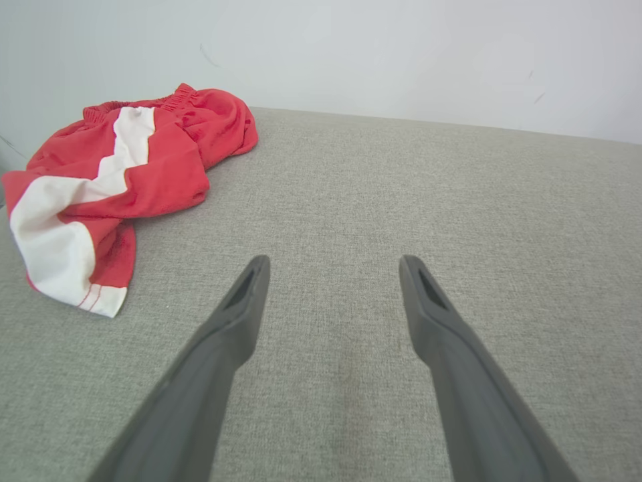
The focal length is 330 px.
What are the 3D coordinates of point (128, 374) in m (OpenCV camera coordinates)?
(-0.094, 0.065, 0.161)

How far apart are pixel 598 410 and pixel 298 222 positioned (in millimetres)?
196

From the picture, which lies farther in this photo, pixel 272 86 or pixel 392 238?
pixel 272 86

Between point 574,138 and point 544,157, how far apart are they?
0.373ft

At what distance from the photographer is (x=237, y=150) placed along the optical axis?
11.66 inches

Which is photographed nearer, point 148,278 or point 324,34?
point 148,278

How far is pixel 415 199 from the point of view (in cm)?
25.3

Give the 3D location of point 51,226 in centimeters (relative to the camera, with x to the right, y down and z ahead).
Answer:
(-15.0, -0.8, 18.0)

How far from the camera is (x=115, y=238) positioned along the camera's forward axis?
208 mm

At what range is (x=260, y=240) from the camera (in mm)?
219

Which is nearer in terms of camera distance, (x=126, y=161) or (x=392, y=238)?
(x=392, y=238)

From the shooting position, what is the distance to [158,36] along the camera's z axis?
1.681ft

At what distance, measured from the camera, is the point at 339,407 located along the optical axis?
153 mm

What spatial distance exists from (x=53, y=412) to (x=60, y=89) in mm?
651

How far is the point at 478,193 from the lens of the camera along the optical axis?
0.855ft

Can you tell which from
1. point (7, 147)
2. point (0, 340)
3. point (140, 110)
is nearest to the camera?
point (0, 340)

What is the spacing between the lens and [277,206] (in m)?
0.243

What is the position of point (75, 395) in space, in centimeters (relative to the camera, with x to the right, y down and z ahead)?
(-11.6, 7.3, 15.5)

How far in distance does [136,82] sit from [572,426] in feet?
2.317

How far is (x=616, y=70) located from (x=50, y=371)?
80.1 cm

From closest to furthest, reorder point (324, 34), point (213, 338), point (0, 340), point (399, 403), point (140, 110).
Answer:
point (213, 338), point (399, 403), point (0, 340), point (140, 110), point (324, 34)

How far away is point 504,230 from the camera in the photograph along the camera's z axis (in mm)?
230
